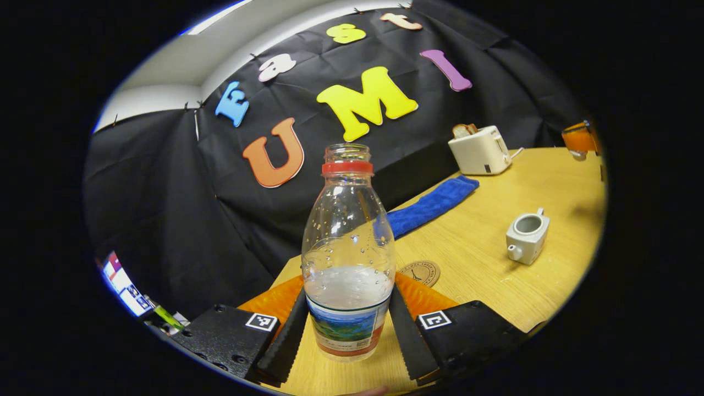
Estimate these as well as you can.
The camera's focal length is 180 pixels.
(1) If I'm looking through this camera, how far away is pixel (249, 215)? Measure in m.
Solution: roughly 0.701 meters
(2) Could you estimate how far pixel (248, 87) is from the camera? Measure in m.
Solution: roughly 0.628 meters
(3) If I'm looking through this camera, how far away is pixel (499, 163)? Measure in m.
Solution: roughly 0.374 meters
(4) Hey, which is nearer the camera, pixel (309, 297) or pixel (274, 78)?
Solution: pixel (309, 297)
